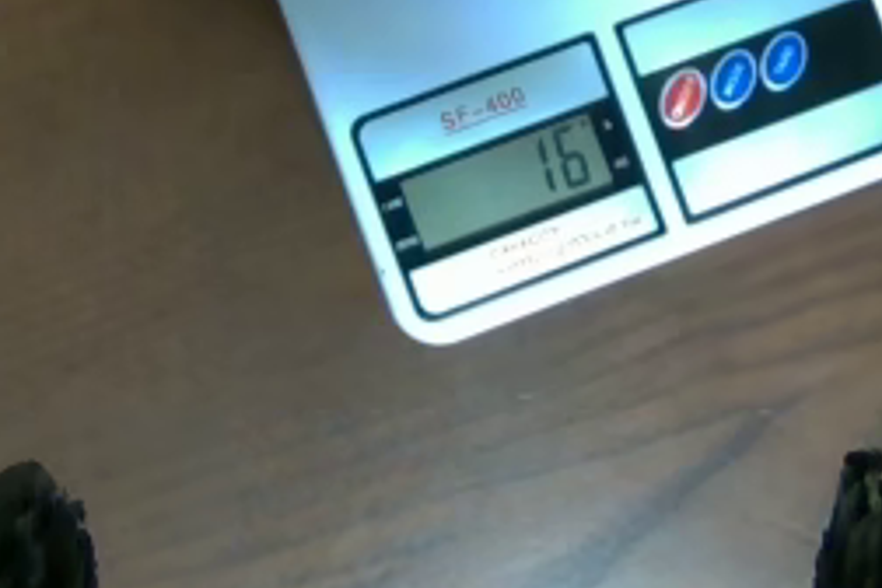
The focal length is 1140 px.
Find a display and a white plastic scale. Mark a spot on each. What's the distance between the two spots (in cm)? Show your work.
Display: at (537, 166), depth ≈ 29.4 cm
White plastic scale: at (607, 57), depth ≈ 29.6 cm
Gap across the image ≈ 3.4 cm
Depth gap = 29.6 − 29.4 = 0.2 cm
Straight-line distance = √(gap across the image² + depth gap²) = √(3.4² + 0.2²) = 3.4 cm
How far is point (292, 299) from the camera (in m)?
0.305
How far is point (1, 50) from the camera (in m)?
0.315
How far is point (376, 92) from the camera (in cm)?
29.2
